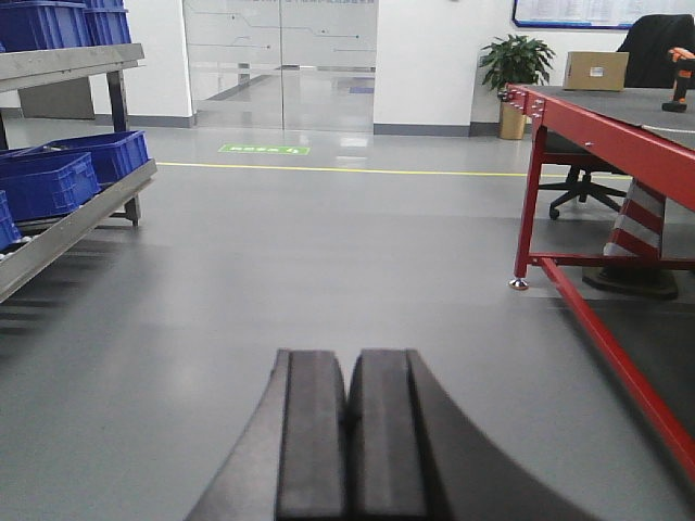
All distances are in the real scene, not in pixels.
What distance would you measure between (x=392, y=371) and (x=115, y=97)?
277.8cm

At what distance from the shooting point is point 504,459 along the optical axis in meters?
0.09

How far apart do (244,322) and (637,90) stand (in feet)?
6.30

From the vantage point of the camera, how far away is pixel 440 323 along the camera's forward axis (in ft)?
6.44

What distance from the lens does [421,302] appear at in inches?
82.87

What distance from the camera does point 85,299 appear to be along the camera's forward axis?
206.6 cm

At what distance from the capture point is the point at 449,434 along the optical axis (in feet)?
0.29

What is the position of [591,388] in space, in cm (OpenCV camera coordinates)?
(73.5, 44.4, 163.6)

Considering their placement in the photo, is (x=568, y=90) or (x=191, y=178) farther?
(x=191, y=178)

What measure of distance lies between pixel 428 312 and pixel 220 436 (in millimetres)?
927

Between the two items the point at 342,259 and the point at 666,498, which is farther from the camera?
the point at 342,259

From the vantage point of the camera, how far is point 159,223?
2.86m

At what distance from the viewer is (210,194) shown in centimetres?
334.0

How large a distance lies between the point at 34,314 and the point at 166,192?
1526 millimetres

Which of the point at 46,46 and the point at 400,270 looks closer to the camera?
the point at 46,46

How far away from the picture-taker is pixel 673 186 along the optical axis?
112.1 cm

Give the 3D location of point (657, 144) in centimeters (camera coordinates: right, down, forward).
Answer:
(68.3, -21.6, 119.5)

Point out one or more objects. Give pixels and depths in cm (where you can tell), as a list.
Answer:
- red counter (609, 129): 147.5 cm
- scanner gun (680, 76)
- tan cardboard box (596, 72): 221.0 cm
- plant (520, 61)
